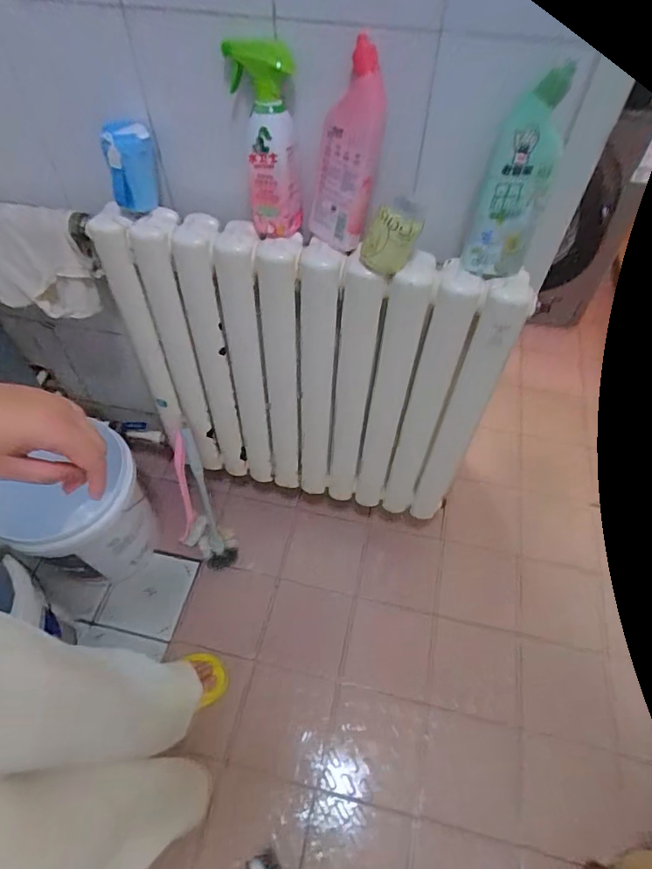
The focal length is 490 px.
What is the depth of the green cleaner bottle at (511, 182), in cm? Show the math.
Opposite edges: (557, 66), (486, 278)
Real size: about 28.9 cm
Size in the image = sqrt((557 - 486)^2 + (278 - 66)^2) = 224 px
Distance = focal length * real size / size in the image = 490 * 28.9 / 224 = 63.2 cm
